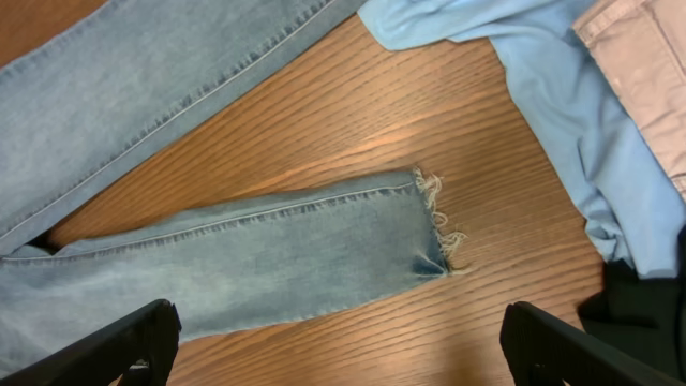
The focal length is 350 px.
Relative to my fingers, the pale blue cloth at x=615, y=181 is on my right.
The side-to-side move that centers the gripper on the jeans at x=289, y=256 is 6.0 cm left.
Looking down the gripper's axis, the fingertips are behind the jeans at x=289, y=256 by 26.5 cm.
Looking down the gripper's axis, the fingertips are behind the pale blue cloth at x=615, y=181 by 19.5 cm.
